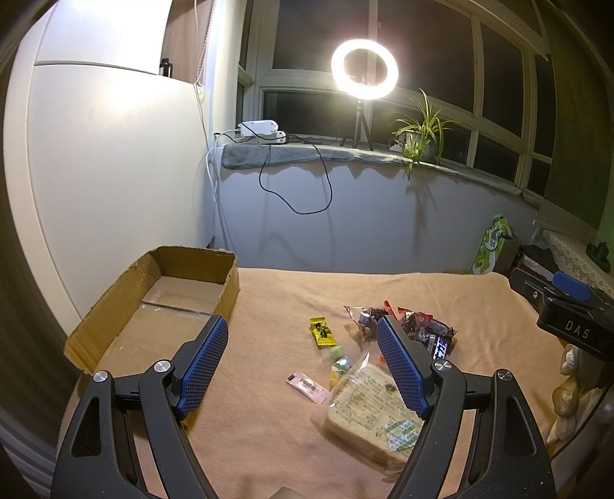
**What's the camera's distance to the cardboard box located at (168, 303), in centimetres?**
32.0

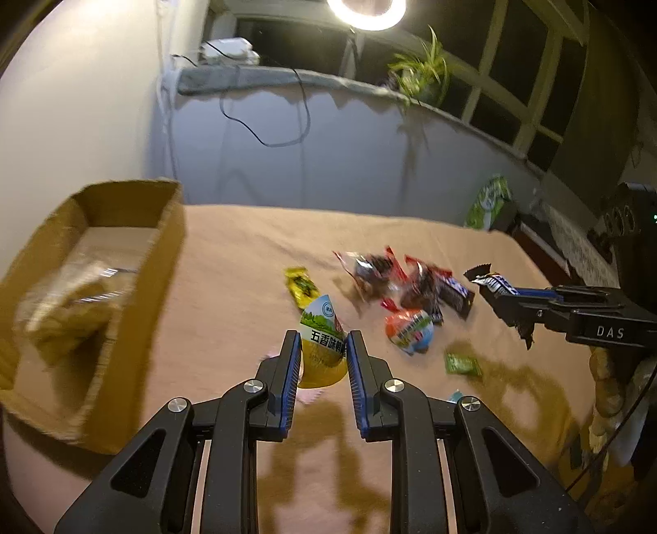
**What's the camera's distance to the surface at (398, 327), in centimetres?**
21.7

